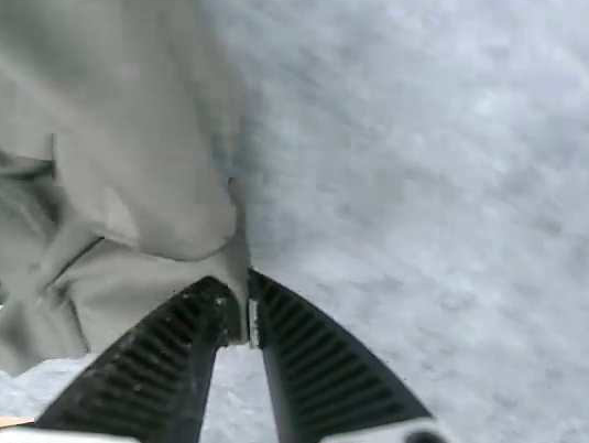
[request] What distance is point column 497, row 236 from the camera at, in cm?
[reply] About 18.7 cm
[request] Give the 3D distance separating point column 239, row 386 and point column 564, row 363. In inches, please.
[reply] About 5.5 in
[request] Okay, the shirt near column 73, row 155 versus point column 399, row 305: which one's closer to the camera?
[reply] The shirt near column 73, row 155
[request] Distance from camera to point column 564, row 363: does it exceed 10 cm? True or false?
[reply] True
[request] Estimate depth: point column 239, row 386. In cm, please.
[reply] About 23.2 cm
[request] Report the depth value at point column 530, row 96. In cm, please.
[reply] About 16.0 cm
